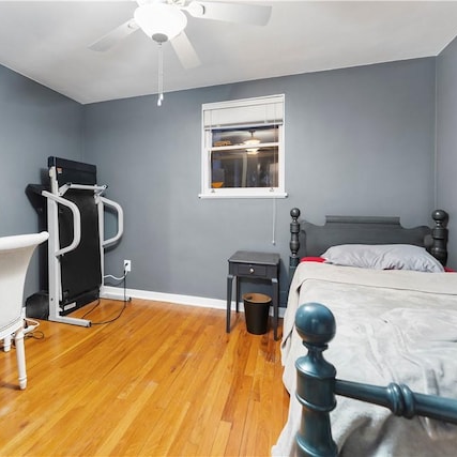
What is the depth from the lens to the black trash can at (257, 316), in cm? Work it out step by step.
Opposite edges: (256, 292), (256, 335)
Real size across the view ≈ 37.8 cm
Size in the image = 335 - 292 = 43 px
Focal length ≈ 290 px
Depth = focal length · real size / size in the image = 290 · 37.8 / 43 = 254.9 cm
